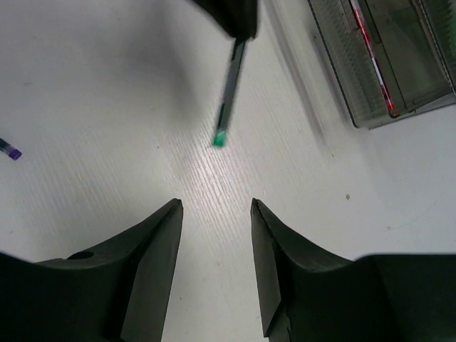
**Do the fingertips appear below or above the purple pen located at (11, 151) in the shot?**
below

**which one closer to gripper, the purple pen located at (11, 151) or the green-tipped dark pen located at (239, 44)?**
the green-tipped dark pen

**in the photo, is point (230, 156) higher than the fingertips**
yes

